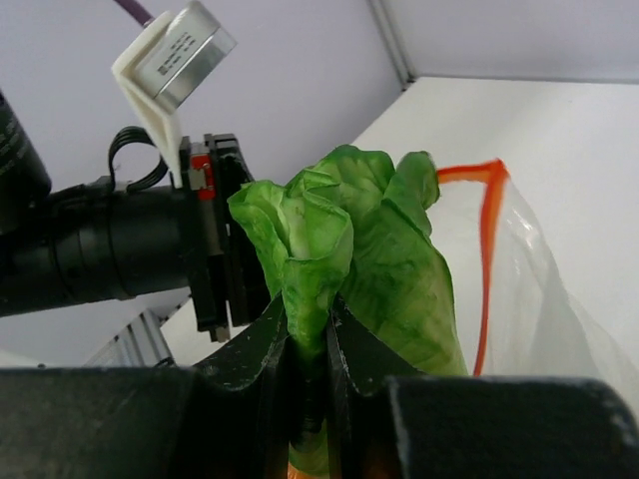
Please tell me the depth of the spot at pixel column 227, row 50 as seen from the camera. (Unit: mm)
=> 167 millimetres
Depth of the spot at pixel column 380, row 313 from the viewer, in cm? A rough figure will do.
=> 14 centimetres
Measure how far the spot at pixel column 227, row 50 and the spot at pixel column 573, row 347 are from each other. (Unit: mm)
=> 364 millimetres
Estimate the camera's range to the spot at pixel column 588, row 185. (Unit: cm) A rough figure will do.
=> 44 centimetres
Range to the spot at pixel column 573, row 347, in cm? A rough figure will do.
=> 34 centimetres
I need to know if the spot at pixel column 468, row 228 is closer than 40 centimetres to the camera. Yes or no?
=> No
